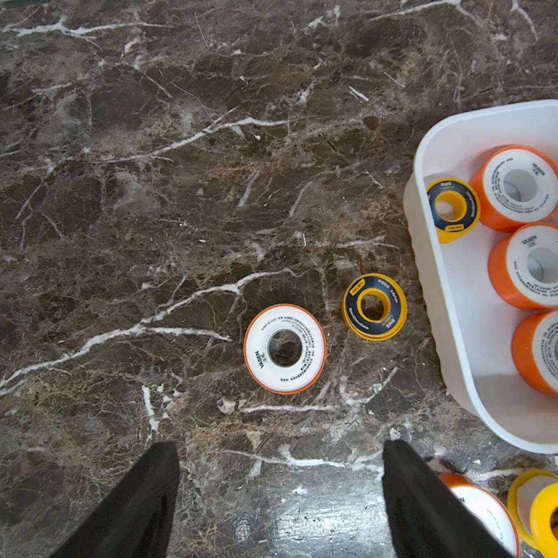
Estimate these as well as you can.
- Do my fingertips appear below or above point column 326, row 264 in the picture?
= below
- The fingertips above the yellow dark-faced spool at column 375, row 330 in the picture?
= no
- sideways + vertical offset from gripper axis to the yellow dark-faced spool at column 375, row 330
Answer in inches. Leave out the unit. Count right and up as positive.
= [3.4, -2.9]
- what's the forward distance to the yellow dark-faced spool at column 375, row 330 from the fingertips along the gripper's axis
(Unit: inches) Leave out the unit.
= 6.5
